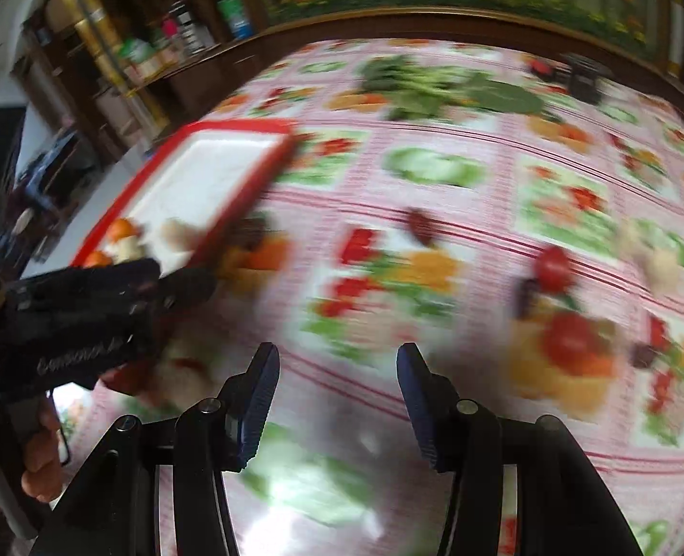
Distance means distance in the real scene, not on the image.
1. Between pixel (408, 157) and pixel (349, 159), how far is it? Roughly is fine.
0.05 meters.
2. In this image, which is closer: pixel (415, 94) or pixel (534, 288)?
Pixel (534, 288).
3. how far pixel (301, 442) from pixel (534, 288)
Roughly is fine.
0.17 meters.
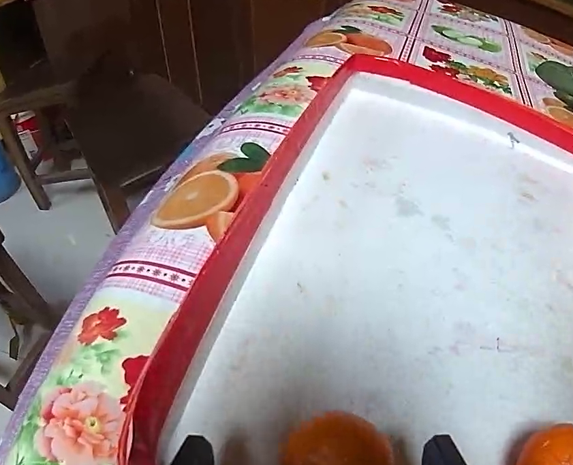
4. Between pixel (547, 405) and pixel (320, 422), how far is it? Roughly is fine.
0.11 meters.
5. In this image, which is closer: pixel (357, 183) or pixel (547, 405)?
Pixel (547, 405).
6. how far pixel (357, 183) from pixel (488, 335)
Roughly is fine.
0.11 meters.
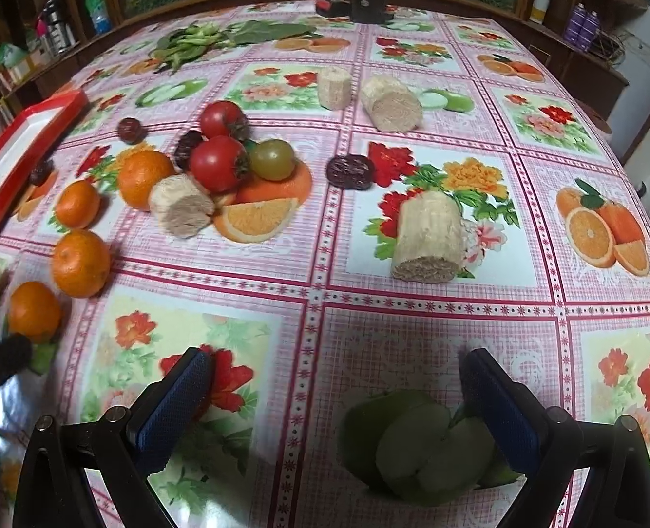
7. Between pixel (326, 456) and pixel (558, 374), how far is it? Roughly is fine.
0.11 meters.
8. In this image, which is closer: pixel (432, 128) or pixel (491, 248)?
Pixel (491, 248).
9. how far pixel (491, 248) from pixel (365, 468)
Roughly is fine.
0.12 meters.
